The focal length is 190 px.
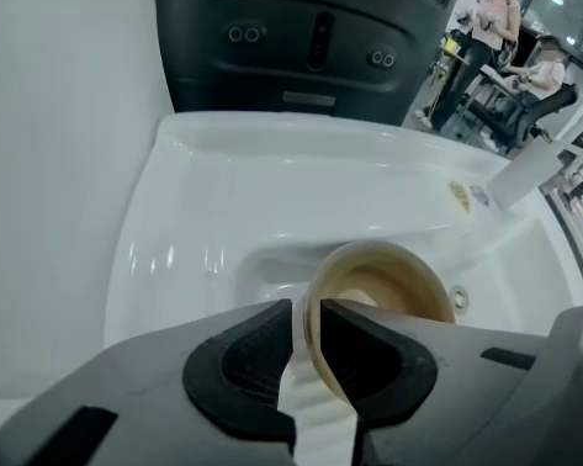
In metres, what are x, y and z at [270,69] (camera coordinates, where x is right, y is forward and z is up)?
(-0.037, 0.230, 0.255)

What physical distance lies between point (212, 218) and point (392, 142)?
0.181m

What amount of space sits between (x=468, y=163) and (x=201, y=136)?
0.331 meters

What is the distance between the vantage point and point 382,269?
0.447 ft

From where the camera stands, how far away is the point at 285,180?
14.0 cm

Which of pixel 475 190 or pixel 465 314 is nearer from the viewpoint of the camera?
pixel 465 314

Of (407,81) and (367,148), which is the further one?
(407,81)

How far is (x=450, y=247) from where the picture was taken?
0.162 m

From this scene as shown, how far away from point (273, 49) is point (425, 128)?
67.92 inches

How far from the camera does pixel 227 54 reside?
0.202 meters

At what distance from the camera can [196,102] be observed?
26.4cm

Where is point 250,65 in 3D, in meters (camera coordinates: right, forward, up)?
(-0.067, 0.221, 0.255)

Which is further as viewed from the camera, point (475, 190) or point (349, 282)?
point (475, 190)

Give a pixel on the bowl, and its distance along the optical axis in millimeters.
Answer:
(382, 276), 137 millimeters

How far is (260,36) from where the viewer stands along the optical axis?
0.183 metres

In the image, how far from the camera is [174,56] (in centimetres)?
18.9

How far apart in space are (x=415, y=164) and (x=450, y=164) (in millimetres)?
69

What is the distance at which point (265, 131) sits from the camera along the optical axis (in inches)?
5.43
